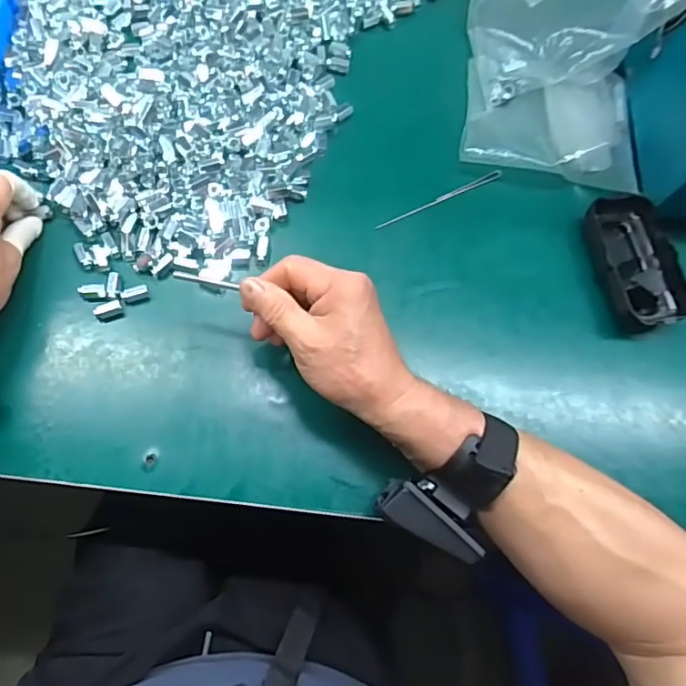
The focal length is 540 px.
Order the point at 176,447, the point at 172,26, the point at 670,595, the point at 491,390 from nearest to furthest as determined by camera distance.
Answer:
the point at 670,595, the point at 176,447, the point at 491,390, the point at 172,26

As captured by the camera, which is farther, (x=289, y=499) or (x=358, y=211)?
(x=358, y=211)

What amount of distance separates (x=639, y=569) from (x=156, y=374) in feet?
1.103

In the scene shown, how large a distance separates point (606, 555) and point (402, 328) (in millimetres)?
201

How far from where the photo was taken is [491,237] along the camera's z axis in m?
0.472

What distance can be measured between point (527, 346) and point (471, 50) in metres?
0.299

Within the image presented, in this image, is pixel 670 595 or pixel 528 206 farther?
pixel 528 206

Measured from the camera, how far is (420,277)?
458 millimetres

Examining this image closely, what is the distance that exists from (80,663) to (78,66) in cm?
52.3

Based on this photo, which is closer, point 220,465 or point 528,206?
point 220,465

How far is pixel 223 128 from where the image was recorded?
447 mm

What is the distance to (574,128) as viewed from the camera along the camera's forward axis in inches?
20.00

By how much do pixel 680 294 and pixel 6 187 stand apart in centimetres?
51.9

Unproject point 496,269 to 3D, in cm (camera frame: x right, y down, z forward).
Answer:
(11.9, -6.0, 46.1)

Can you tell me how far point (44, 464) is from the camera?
366 mm

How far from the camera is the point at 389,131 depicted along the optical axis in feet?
1.659

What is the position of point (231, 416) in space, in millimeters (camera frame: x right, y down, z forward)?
(-88, 56, 403)

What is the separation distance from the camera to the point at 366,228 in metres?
0.468

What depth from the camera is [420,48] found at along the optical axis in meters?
0.537

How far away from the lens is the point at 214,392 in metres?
0.406

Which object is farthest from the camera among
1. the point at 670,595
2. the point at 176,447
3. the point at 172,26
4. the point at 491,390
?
the point at 172,26

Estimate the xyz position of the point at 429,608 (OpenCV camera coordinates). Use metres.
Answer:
(0.150, 0.491, 1.030)

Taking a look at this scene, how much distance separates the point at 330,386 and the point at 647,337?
271 millimetres
